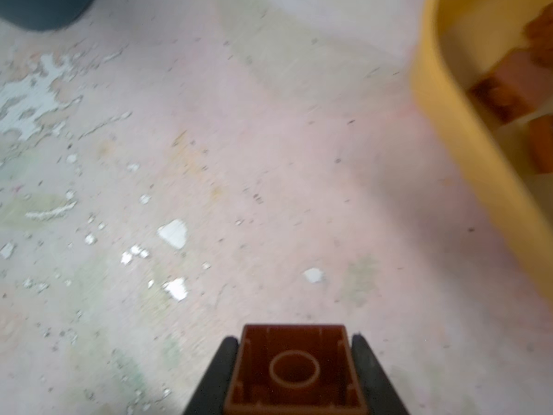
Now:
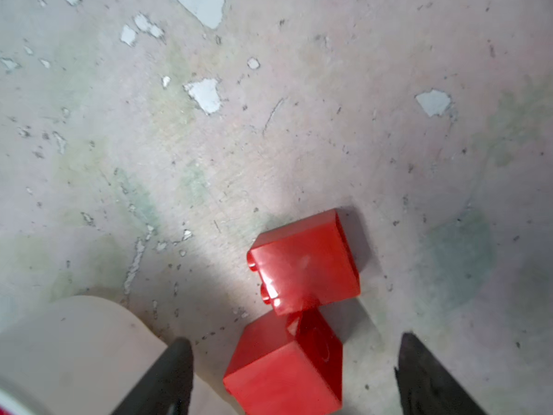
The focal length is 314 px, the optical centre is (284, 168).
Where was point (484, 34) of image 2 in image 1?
[330, 235]
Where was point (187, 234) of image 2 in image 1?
[167, 392]
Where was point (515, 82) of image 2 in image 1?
[353, 258]
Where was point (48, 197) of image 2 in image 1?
[59, 382]
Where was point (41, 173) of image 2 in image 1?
[55, 364]
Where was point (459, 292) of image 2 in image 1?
hidden
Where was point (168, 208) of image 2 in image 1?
[152, 374]
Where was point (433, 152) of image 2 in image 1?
[319, 305]
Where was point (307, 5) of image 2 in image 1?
[234, 229]
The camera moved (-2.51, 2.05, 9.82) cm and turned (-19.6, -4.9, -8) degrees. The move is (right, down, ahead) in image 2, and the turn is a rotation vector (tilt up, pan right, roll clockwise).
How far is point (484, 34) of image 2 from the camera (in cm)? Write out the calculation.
Match in image 1: (330, 235)
Lens distortion: small, but non-square pixels can throw off triangulation
Estimated depth ≈ 11.7 cm
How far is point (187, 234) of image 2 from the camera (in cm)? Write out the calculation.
Match in image 1: (167, 392)
Lens distortion: small, but non-square pixels can throw off triangulation
Estimated depth ≈ 15.5 cm
